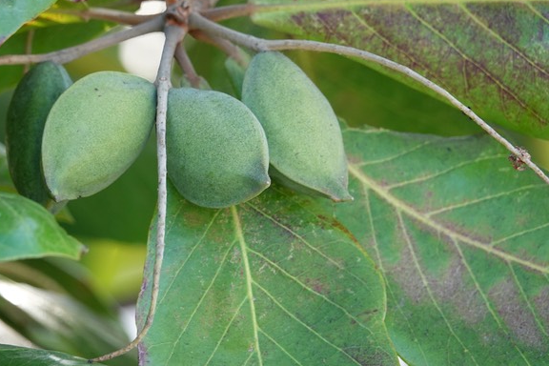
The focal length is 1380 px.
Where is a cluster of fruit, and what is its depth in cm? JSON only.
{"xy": [195, 135], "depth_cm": 42.5}
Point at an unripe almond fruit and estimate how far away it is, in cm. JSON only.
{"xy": [297, 127], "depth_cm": 43.6}
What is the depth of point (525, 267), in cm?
47.9
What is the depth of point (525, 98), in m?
0.483
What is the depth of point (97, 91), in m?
0.430
